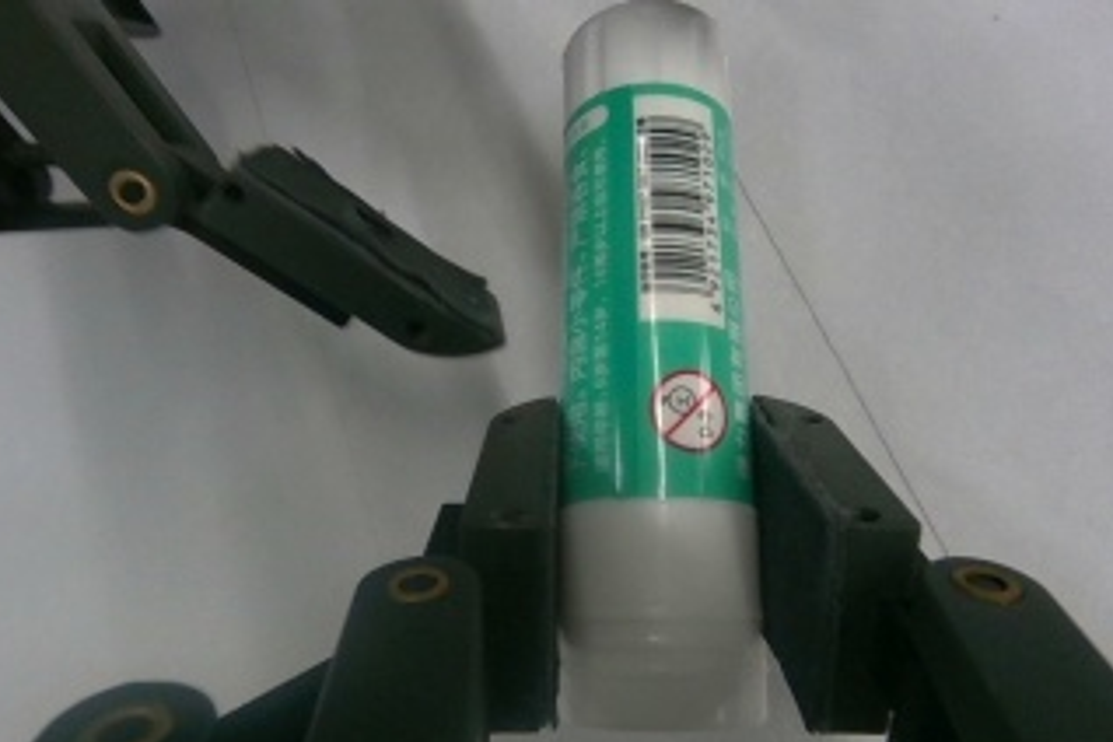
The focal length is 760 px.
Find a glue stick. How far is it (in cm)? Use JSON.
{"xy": [663, 645], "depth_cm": 7.1}
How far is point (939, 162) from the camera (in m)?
0.14
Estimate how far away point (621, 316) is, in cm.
8.0
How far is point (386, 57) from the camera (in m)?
0.18
